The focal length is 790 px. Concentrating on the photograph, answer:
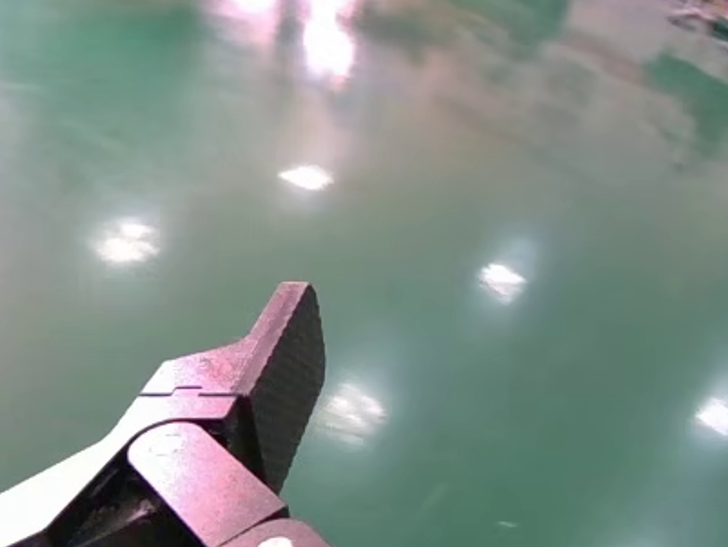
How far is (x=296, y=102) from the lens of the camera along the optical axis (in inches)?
118.88

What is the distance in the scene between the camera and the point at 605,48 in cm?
458.7

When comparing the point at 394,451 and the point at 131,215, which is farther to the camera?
the point at 131,215

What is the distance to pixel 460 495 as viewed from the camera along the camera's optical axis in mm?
1683

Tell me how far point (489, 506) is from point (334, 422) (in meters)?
0.386

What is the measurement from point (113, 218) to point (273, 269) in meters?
0.435

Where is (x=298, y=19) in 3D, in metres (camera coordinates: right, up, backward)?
(-0.282, 1.158, -3.715)

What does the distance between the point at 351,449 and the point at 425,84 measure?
207.6 centimetres

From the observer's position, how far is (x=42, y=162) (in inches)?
94.39

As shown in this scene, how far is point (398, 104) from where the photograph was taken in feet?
10.474

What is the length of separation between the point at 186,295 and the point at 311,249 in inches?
15.53

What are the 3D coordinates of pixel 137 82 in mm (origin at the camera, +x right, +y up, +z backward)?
(-752, 652, -2893)

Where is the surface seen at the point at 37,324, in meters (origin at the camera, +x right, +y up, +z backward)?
(-0.689, -0.109, -1.890)

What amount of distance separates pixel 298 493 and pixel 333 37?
2473mm

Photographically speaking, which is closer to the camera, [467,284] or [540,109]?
[467,284]

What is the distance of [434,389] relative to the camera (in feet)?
6.321

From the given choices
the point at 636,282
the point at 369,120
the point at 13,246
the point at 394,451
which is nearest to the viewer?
the point at 394,451

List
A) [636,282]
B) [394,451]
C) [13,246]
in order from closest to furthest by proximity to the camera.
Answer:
1. [394,451]
2. [13,246]
3. [636,282]

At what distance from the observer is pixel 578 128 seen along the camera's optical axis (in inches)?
134.94

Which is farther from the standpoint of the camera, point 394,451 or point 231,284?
point 231,284

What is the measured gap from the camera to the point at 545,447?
5.981 feet

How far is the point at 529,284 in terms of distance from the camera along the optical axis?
7.679 ft

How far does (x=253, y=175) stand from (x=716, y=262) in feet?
5.340
